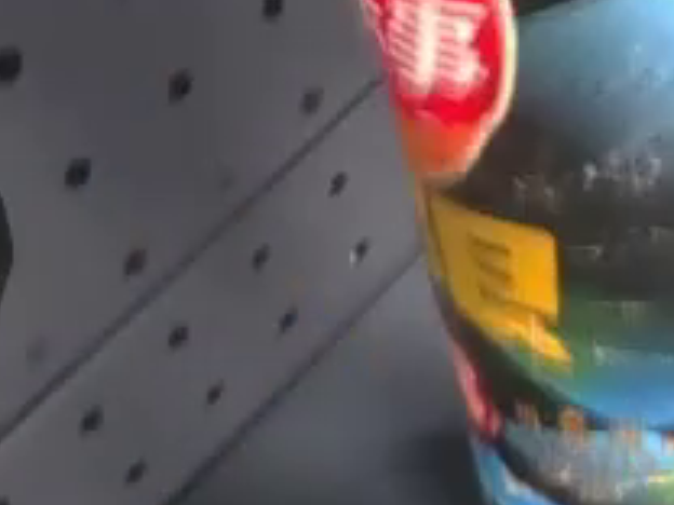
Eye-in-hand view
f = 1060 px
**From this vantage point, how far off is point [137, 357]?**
21.0 cm

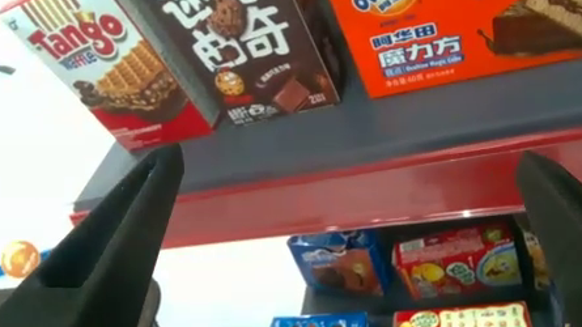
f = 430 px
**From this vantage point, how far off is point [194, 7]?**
26.0 cm

